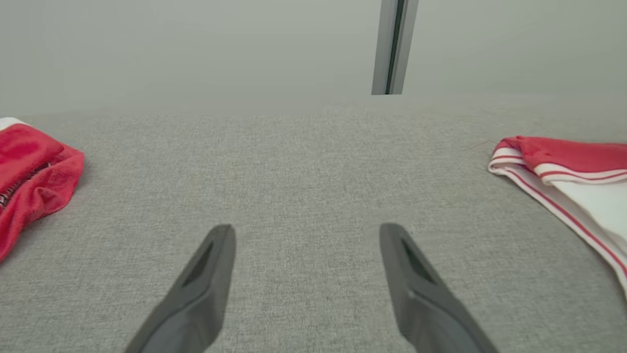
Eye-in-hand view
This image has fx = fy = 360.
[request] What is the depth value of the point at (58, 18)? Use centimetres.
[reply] 64.5
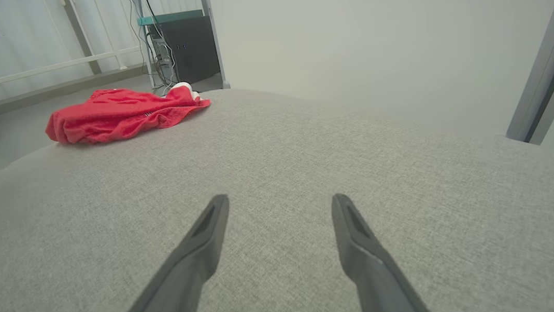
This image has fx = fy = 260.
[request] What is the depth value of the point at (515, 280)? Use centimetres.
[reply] 12.0
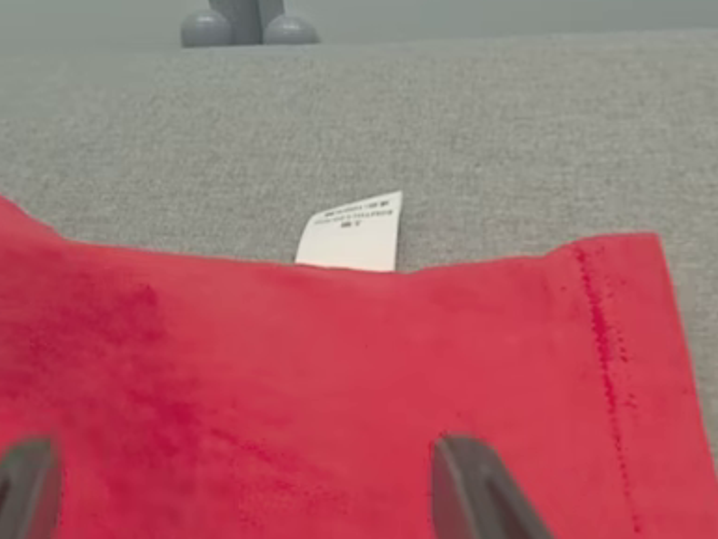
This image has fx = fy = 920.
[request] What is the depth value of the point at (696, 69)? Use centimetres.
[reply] 33.0
